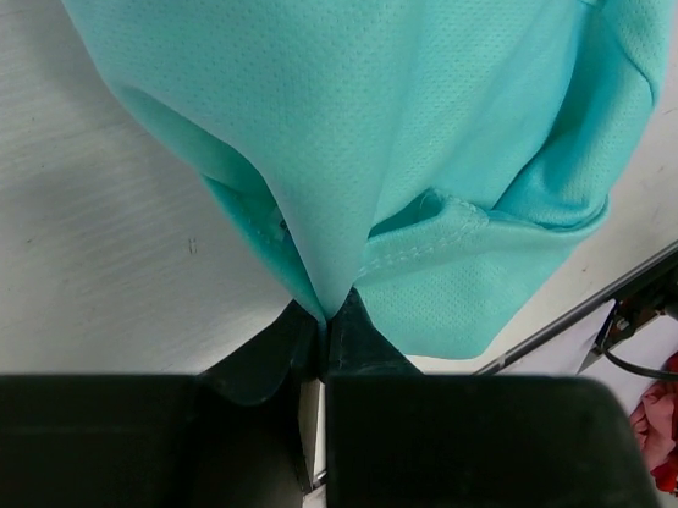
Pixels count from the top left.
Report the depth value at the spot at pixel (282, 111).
9.3 centimetres.
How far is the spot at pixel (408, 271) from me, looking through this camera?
16.0 centimetres.
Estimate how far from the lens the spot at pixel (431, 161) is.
14.3 centimetres.
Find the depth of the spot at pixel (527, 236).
15.8 centimetres.
